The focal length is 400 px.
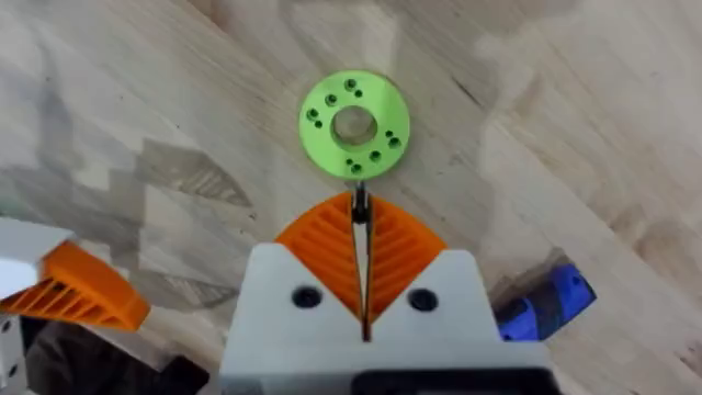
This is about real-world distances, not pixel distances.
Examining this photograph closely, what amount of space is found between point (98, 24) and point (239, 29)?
11.3 centimetres

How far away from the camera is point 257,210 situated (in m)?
0.37

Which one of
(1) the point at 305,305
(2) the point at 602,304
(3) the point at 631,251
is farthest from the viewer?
(2) the point at 602,304

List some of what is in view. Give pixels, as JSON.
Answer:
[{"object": "thin screw", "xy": [359, 209]}]

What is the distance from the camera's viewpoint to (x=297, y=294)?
0.12 meters

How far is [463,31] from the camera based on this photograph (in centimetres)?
29.9

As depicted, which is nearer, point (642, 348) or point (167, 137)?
point (167, 137)

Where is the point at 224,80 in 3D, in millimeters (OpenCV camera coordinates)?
(-106, -90, 325)

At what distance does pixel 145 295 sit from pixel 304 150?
0.786ft

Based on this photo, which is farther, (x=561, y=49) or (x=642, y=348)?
(x=642, y=348)

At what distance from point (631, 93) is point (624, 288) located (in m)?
0.19

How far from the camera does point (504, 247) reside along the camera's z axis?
372 mm

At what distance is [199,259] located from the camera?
398 millimetres

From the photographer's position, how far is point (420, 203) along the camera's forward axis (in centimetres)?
35.9

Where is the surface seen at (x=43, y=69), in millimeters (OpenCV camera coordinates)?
(-258, -101, 331)

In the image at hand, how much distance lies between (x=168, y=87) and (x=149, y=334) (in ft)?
0.91

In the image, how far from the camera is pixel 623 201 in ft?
1.14

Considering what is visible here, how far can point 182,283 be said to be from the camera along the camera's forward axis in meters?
0.41
